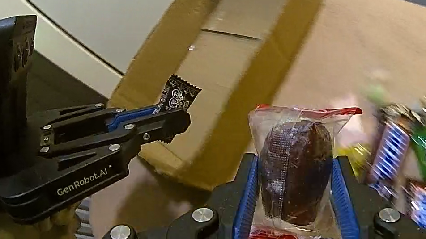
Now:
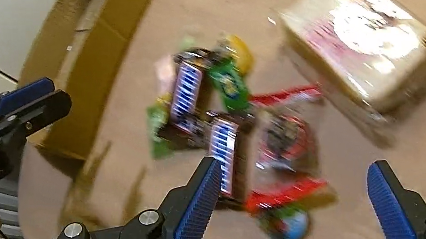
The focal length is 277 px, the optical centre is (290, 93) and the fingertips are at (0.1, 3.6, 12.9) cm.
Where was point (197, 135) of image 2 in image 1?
[389, 199]
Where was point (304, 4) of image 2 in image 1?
out of view
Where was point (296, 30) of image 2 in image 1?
out of view
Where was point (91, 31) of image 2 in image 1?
[256, 44]
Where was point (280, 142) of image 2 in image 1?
out of view
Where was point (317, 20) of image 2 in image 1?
out of view
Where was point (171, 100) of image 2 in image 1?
[371, 160]
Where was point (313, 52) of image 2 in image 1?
out of view
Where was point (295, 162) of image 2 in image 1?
out of view
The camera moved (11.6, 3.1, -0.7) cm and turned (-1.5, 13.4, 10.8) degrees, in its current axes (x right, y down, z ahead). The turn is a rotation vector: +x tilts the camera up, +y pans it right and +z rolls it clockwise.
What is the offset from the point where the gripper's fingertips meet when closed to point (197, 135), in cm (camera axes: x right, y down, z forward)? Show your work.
Same point in image 1: (389, 199)
Lens distortion: too large to triangulate
Depth ≈ 21.0 cm
Right of the camera ≈ -7.4 cm
Down from the camera ≈ 3.3 cm
Offset = (right, down, depth) − fingertips = (-7.4, 3.3, 21.0) − (0.1, 3.6, 12.9) = (-7.5, -0.3, 8.1) cm
Between the fingers? no
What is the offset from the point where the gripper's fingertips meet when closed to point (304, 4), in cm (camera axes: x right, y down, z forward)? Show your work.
Same point in image 1: out of view, so can't triangulate
Depth ≈ 20.5 cm
Right of the camera ≈ 1.1 cm
Down from the camera ≈ -6.9 cm
Offset = (right, down, depth) − fingertips = (1.1, -6.9, 20.5) − (0.1, 3.6, 12.9) = (1.0, -10.5, 7.6) cm
Between the fingers? no
